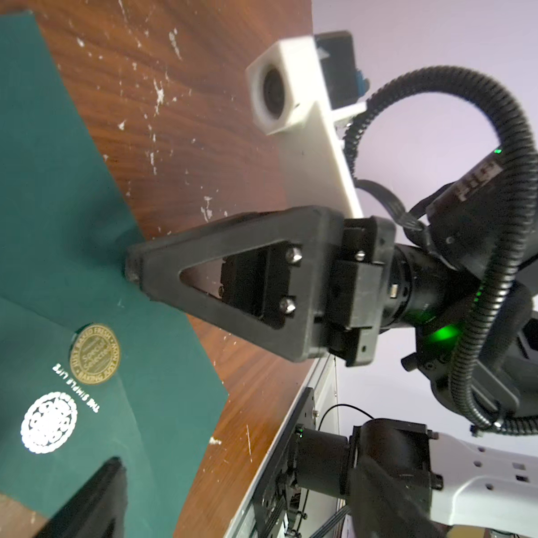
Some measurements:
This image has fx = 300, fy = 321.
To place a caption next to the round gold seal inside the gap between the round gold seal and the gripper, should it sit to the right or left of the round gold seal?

right

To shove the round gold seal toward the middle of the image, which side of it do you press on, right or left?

left

